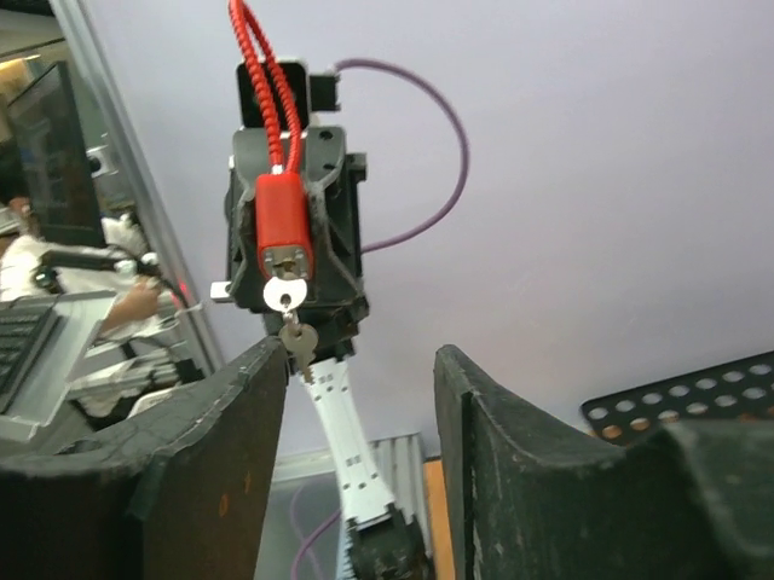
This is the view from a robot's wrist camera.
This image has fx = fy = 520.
[request] Relative to the gripper, how far over to the left or right is the key located at x=284, y=294? Answer in centimetres.
[reply] 2.8 cm left
[request] Approach-axis distance from fingertips to the key located at x=284, y=294, please. Answer in centimetres.
[reply] 3.7 cm
